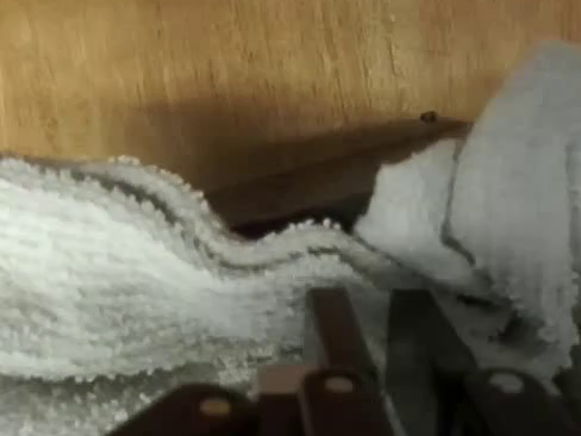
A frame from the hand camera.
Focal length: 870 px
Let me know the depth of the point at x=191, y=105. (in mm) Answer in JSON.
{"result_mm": 326}

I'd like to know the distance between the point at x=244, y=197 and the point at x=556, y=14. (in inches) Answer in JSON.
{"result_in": 5.0}

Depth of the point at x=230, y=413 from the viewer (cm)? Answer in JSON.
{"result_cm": 11.8}

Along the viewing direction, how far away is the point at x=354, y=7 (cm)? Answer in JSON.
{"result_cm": 31.8}

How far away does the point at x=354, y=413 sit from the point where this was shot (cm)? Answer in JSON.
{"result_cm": 12.0}

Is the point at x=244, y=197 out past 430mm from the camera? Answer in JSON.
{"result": false}

